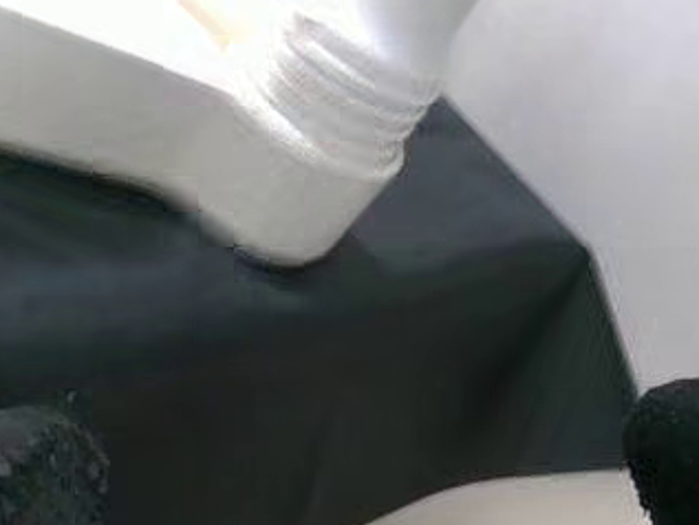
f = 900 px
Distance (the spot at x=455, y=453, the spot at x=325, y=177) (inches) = 7
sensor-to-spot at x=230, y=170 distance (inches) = 11
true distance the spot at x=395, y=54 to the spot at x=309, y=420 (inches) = 5
